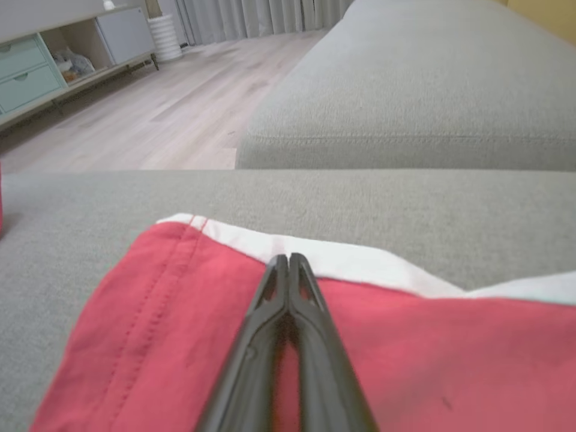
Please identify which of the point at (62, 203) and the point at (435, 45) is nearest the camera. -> The point at (62, 203).
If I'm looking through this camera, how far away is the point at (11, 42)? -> 158.6cm.
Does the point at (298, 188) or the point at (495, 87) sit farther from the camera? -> The point at (495, 87).
